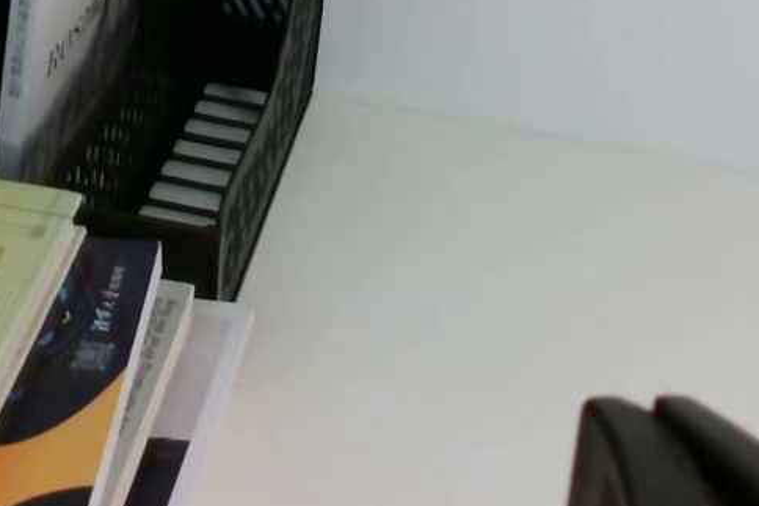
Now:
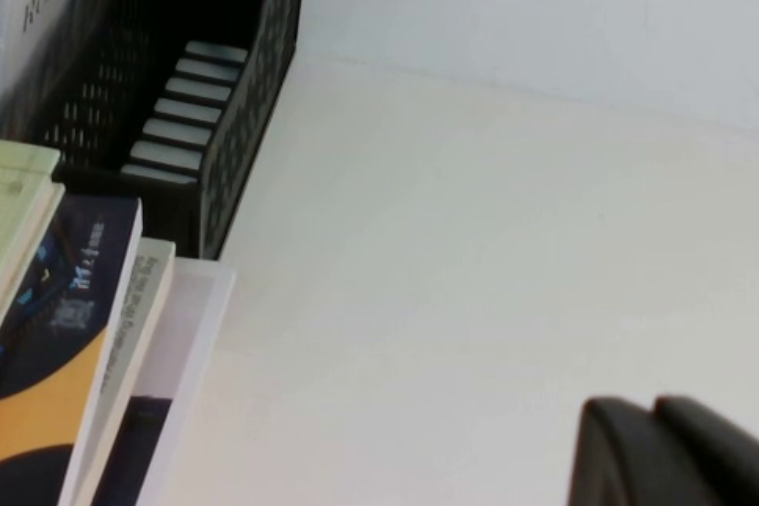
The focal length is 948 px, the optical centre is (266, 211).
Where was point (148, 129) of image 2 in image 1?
[167, 170]
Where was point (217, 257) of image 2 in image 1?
[234, 298]
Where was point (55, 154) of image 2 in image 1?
[77, 198]
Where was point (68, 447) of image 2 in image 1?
[87, 488]
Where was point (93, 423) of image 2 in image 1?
[112, 464]
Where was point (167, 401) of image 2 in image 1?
[184, 443]
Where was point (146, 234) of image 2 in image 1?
[166, 276]
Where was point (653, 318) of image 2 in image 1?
[670, 363]
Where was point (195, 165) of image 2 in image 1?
[214, 206]
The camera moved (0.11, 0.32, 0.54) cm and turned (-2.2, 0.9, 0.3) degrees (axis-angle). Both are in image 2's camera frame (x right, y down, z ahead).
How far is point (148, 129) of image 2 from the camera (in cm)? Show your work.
In image 1: (167, 170)
Lens distortion: small
With the camera's turn undone = (167, 170) rotated by (2.2, -0.9, -0.3) degrees = (151, 134)
Disparity in y = 134 - 129 = 5 px, too small to triangulate
Depth by eye ≈ 58.7 cm
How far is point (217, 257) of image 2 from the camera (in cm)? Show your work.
In image 1: (234, 298)
Lens distortion: small
With the camera's turn undone = (234, 298) rotated by (2.2, -0.9, -0.3) degrees = (220, 262)
Disparity in y = 262 - 257 = 5 px, too small to triangulate
Depth by eye ≈ 51.3 cm
